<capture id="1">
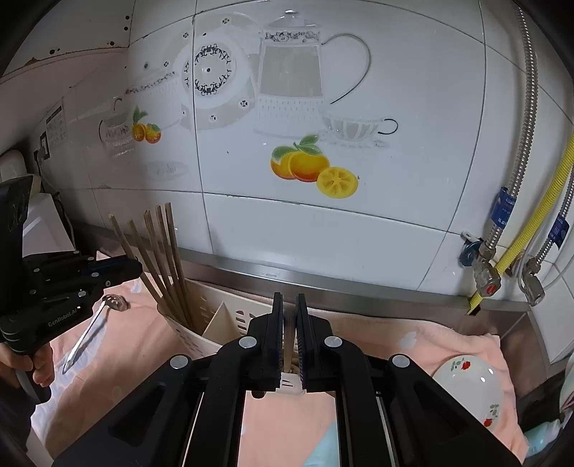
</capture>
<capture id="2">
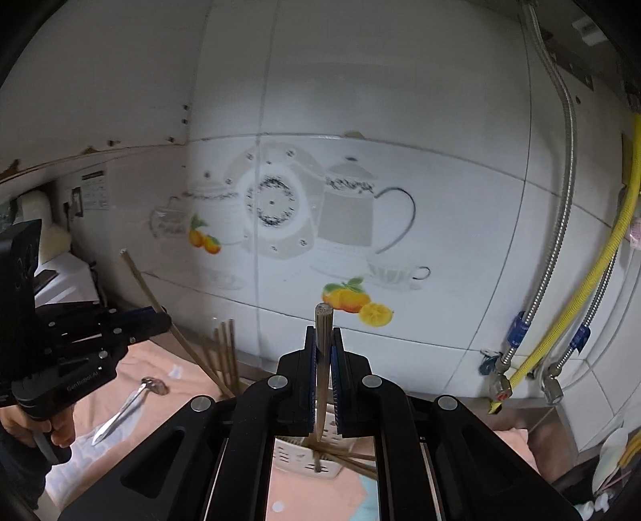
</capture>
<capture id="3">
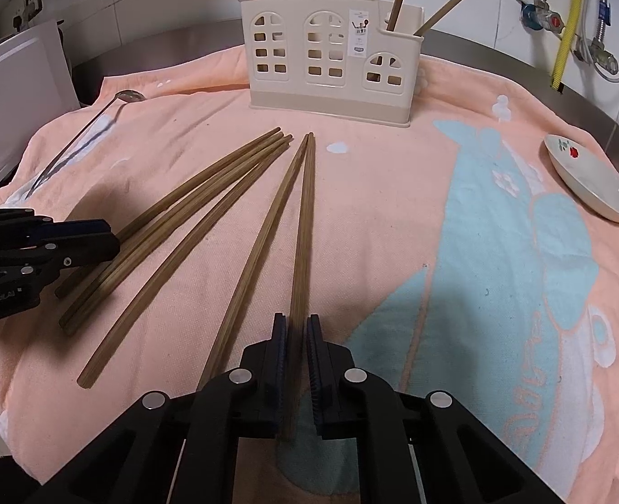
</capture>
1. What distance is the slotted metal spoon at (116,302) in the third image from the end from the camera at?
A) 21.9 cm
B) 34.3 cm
B
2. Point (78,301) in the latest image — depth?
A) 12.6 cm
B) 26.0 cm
A
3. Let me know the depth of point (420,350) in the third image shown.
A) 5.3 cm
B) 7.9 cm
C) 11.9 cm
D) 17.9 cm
C
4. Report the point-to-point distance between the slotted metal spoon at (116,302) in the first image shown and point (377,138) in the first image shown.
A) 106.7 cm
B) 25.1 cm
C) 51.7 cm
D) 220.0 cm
C
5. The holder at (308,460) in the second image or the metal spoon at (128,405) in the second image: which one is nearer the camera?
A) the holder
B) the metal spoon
A
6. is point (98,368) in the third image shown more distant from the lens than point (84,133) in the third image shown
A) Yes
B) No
B
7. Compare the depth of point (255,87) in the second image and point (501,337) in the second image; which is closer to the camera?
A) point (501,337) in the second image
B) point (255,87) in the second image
B
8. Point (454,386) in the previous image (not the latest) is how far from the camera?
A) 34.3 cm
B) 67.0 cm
A
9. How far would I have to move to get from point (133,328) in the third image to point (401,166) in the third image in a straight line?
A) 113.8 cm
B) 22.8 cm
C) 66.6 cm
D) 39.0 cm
B
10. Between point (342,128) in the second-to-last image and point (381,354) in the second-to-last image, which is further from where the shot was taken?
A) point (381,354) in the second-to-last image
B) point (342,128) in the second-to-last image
A
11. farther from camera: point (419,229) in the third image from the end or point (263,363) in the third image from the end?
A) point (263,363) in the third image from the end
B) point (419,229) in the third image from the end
B
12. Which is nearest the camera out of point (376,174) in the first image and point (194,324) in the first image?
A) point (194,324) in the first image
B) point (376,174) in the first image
B
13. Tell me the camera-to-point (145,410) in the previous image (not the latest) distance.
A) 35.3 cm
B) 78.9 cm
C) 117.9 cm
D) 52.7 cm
A
